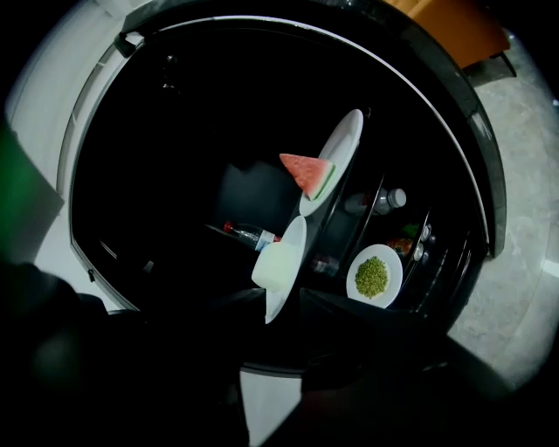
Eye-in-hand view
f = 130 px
How far does the camera sit from point (389, 212)? Answer in a sentence.
That's 25.9 cm.
Find the depth of point (348, 235). Tell me briefly.
About 40.4 cm.
Locate a red-capped bottle with one point. Write "null" for anything that's not in the picture.
(248, 233)
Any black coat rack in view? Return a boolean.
False
Any watermelon in view? Return a boolean.
True
Point to the pale block. Write "null" for anything that's not in the picture.
(278, 265)
